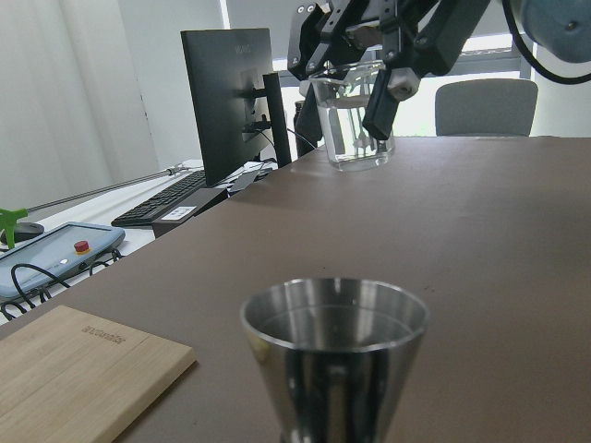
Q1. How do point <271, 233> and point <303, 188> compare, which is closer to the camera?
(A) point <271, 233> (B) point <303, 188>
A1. A

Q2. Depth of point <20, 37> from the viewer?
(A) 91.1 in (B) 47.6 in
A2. A

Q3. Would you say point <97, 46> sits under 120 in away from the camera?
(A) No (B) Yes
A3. B

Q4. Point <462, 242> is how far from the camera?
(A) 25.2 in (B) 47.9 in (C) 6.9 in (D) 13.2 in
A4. A

